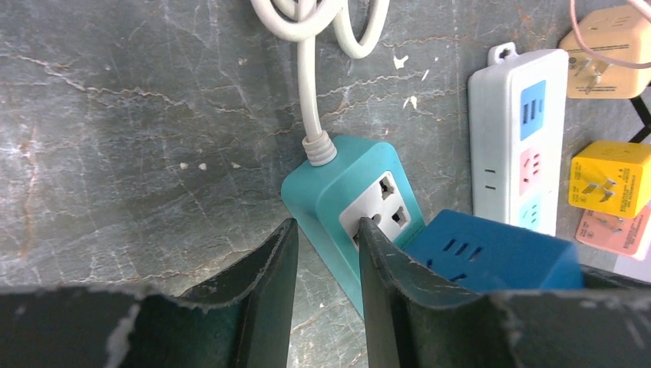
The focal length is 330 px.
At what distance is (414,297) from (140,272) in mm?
111

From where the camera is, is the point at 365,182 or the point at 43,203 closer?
the point at 43,203

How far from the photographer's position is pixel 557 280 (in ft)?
0.386

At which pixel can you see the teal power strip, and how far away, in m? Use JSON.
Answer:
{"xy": [345, 199], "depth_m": 0.139}

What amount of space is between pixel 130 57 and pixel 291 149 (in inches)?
2.78

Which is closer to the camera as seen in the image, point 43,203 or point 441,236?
point 43,203

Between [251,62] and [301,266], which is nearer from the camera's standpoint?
[251,62]

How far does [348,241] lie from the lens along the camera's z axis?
5.63 inches

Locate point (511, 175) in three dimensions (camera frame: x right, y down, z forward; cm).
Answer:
(12.1, -0.6, 22.1)

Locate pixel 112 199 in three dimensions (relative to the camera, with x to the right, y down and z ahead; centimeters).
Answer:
(-7.8, 0.5, 11.7)

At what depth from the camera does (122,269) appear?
12.4cm

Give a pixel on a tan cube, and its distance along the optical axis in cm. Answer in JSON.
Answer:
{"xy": [606, 50], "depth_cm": 25.6}

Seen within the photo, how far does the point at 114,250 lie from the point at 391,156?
117 mm

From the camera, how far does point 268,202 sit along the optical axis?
153 mm

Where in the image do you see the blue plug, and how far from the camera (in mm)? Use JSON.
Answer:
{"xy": [491, 257], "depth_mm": 133}

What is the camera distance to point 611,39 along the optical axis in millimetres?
250

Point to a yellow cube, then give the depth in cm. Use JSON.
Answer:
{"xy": [610, 179], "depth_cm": 33.0}

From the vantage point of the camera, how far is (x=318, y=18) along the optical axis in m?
0.125

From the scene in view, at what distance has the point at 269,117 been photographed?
0.474 feet

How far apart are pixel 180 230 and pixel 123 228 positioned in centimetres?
2.0

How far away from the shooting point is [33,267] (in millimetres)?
108
